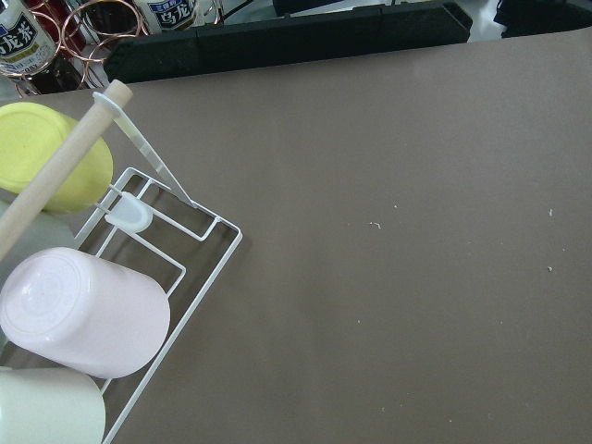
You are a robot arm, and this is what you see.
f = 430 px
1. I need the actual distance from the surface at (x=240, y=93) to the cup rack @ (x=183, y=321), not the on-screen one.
0.241 m.
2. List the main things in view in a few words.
Cups, white wire rack, wooden rod, cans, copper-coloured wire, dark bar, brown tabletop
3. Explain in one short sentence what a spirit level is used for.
A spirit level is used to check whether a surface is perfectly horizontal or vertical.
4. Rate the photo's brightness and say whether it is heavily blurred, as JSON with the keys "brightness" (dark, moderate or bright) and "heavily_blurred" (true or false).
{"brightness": "moderate", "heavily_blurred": false}
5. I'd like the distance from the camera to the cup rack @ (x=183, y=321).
0.378 m.
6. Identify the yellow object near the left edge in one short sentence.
It appears to be a yellow plastic cup lying on its side.
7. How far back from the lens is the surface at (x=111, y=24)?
0.546 m.
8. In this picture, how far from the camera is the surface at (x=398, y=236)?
0.404 m.
